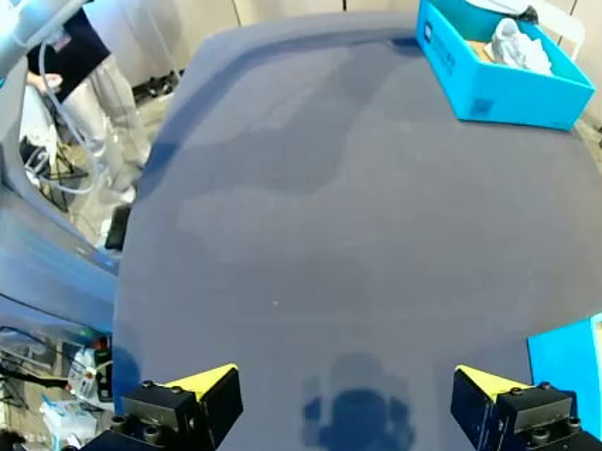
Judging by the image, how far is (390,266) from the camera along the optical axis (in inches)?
15.14

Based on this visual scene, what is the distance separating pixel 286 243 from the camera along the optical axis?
0.428 meters

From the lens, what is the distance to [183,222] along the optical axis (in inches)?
19.03

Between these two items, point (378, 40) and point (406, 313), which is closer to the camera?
point (406, 313)

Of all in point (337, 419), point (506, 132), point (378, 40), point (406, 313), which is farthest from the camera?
point (378, 40)

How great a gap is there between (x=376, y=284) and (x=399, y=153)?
0.757 ft

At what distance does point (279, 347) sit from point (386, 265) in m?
0.180

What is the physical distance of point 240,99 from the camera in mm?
614

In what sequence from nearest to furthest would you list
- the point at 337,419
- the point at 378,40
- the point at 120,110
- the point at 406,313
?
the point at 337,419 → the point at 406,313 → the point at 378,40 → the point at 120,110

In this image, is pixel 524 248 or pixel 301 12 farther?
pixel 301 12

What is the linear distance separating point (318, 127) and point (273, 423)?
1.577 ft

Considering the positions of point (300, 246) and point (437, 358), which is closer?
point (437, 358)

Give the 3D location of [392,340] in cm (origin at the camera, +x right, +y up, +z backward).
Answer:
(11.2, -14.3, -33.9)

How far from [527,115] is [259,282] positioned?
1.929 ft

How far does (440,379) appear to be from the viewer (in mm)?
303

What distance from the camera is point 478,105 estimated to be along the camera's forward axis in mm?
447

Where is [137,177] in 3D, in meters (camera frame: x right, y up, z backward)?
(-1.007, 0.317, -1.620)

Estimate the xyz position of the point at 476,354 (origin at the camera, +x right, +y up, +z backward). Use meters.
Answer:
(0.223, -0.162, -0.306)

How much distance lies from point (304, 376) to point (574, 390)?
331 millimetres

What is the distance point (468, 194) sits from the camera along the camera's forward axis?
0.414 m

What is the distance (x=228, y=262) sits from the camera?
432mm

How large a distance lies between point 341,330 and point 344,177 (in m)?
0.235

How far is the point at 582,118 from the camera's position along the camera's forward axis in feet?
1.519
